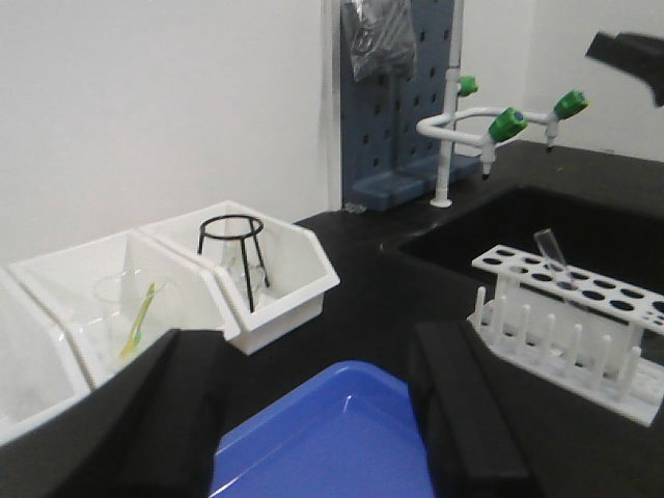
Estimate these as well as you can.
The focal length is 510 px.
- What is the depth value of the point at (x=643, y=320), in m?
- Approximately 0.512 m
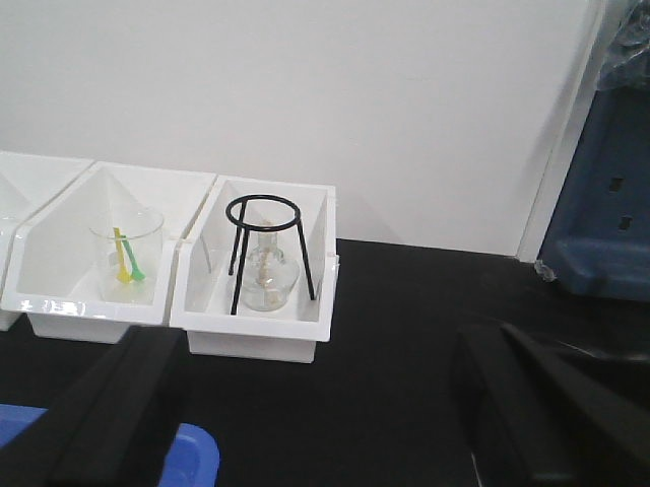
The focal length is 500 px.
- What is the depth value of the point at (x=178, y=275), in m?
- Approximately 0.486 m
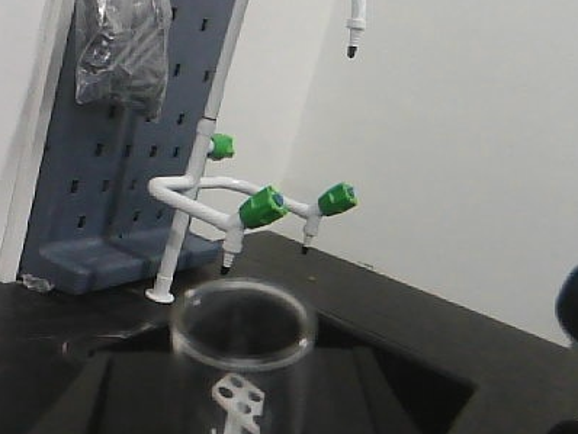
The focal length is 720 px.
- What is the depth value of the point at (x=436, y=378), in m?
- Approximately 1.146 m
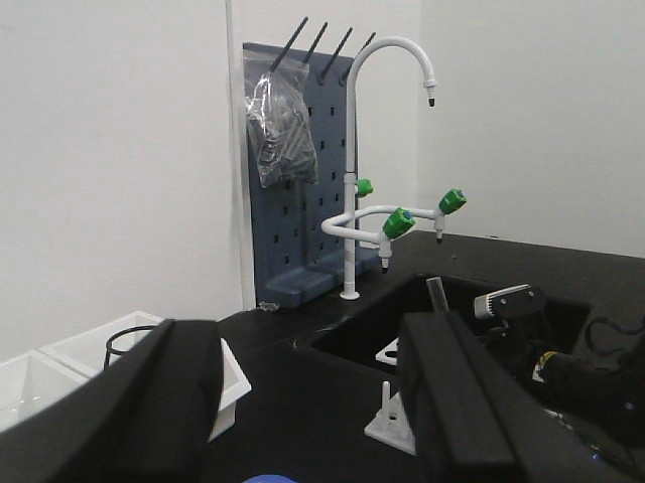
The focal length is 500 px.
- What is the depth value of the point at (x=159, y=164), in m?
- Approximately 0.856 m
